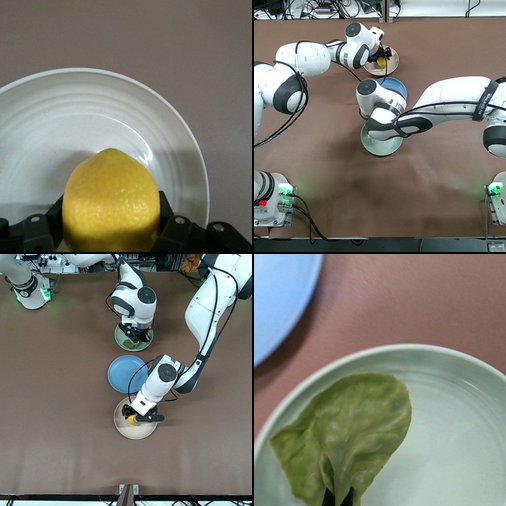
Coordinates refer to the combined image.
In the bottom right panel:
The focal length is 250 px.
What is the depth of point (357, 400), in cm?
15.2
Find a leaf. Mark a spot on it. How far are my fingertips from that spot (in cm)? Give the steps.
Where the fingertips would meet: pixel (339, 499), depth ≈ 16.4 cm
Leaf: pixel (348, 434), depth ≈ 15.1 cm
Forward = object depth − fingertip depth = 15.1 − 16.4 = -1.3 cm
Right of the fingertips ≈ 0.6 cm
Down from the fingertips ≈ -4.4 cm
Total distance = √(forward² + right² + down²) = √((-1.3)² + 0.6² + (-4.4)²) = 4.6 cm
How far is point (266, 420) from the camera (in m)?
0.17
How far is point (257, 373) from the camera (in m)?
0.17
